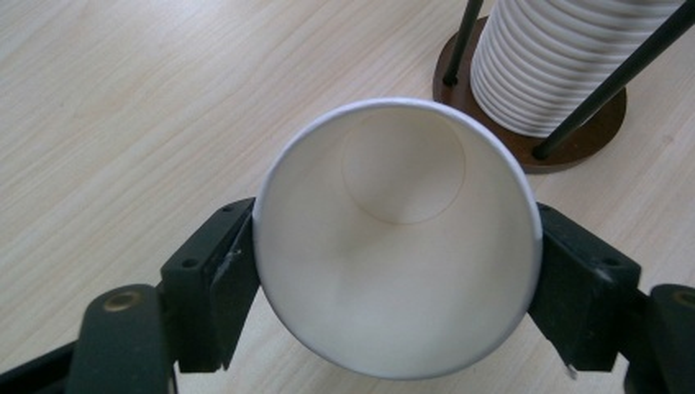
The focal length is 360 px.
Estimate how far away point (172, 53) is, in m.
0.228
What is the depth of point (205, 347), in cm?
6.9
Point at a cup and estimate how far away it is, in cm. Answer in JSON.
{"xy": [397, 220], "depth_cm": 13.4}
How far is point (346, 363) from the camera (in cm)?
8.5
